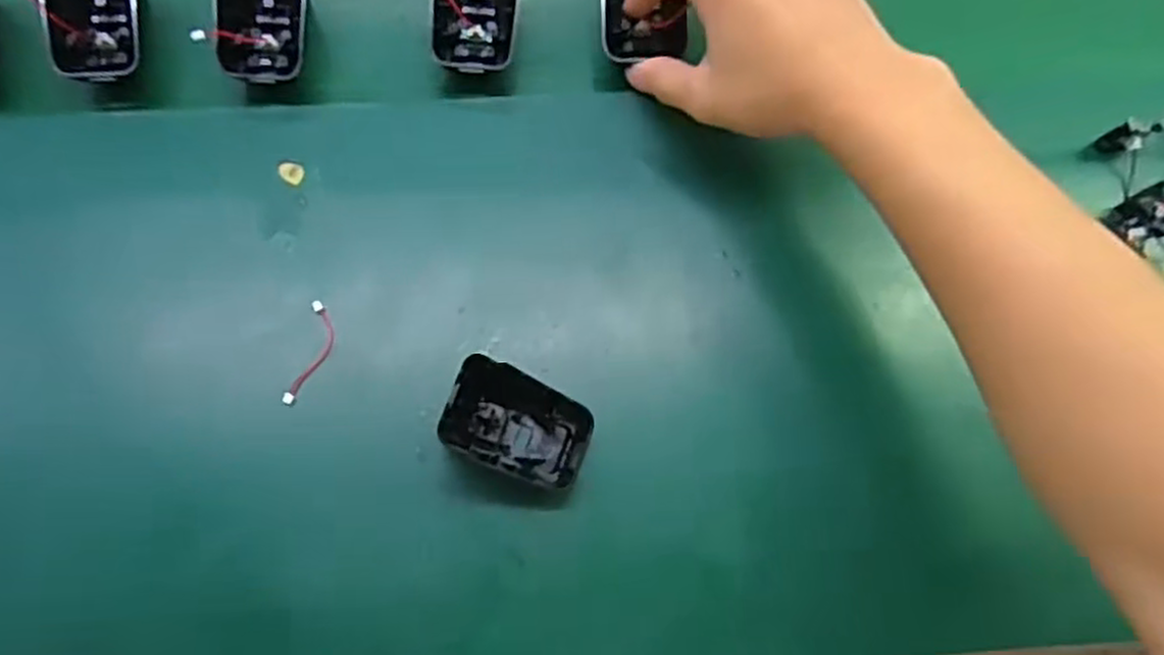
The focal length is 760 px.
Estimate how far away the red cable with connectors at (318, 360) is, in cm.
36.5
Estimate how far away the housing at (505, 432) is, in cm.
34.2
